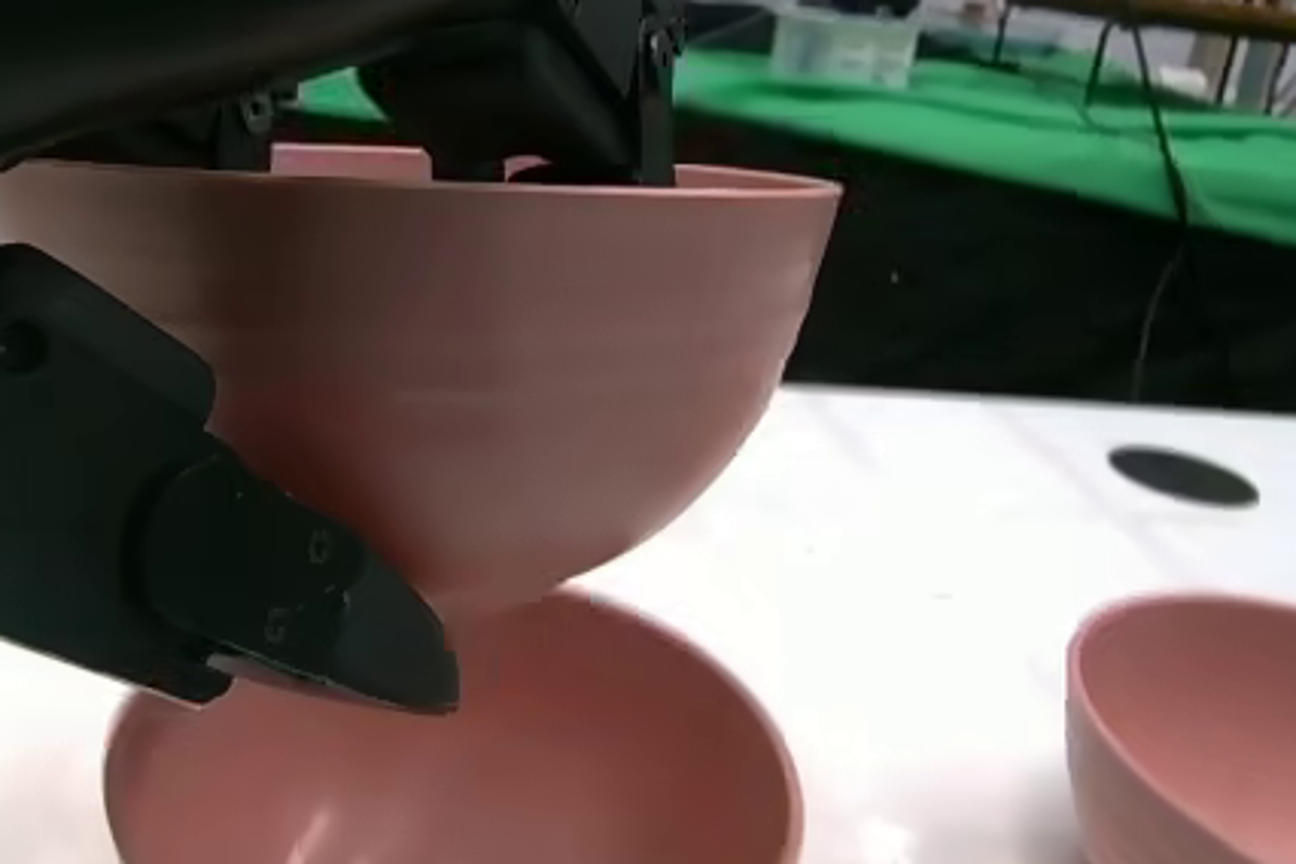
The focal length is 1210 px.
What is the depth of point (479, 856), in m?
0.255
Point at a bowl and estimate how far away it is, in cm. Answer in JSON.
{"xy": [558, 859], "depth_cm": 25.2}
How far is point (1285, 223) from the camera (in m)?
0.864
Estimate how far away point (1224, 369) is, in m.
0.899
